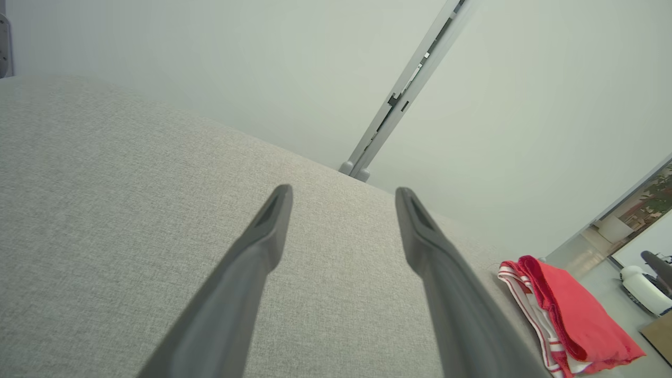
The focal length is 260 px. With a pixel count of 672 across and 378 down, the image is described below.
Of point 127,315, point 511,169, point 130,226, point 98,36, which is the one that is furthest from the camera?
point 511,169

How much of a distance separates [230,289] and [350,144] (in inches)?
31.99

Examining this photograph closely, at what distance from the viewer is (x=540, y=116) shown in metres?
0.84

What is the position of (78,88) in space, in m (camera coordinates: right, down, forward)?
(-0.350, -0.137, 0.327)

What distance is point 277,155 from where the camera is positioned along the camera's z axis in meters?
0.43

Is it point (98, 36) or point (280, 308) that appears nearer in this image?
point (280, 308)

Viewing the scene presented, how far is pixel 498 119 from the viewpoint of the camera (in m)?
0.84

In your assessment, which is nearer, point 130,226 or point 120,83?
point 130,226

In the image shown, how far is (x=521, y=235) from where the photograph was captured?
3.767 feet

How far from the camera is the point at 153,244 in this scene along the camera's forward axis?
0.21m

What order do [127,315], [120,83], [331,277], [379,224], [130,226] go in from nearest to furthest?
[127,315] < [130,226] < [331,277] < [379,224] < [120,83]

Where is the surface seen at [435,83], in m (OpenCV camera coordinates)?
(0.297, -0.315, 0.761)

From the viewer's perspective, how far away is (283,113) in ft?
2.56

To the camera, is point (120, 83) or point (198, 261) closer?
point (198, 261)

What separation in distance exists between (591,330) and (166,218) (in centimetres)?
57.3

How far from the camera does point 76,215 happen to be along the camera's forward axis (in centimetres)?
20.0

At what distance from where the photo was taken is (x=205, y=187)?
0.29 m

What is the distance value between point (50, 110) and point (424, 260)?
41.4 centimetres

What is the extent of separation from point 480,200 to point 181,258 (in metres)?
1.06

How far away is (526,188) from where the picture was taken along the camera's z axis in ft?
3.28

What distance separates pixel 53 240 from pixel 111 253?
0.130ft

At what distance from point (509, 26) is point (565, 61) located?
0.23 meters

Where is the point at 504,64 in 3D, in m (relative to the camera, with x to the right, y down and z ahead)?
(0.499, -0.369, 0.742)
